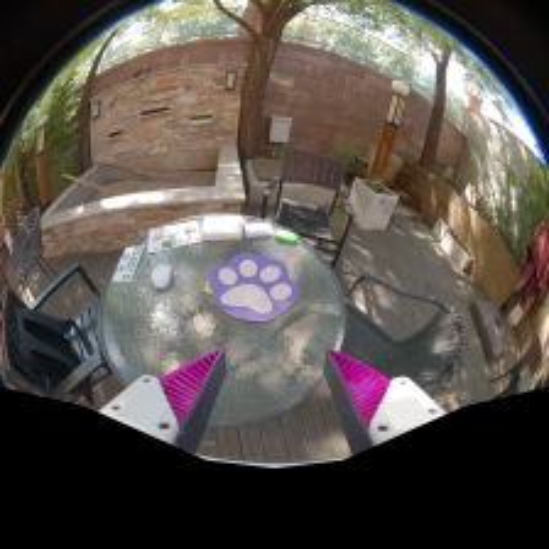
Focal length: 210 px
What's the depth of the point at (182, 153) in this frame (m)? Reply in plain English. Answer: I'd say 2.68 m.
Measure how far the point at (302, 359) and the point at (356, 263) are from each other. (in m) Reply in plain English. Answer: They're about 1.64 m apart.
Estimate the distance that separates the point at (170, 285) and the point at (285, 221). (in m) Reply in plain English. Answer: approx 1.04 m
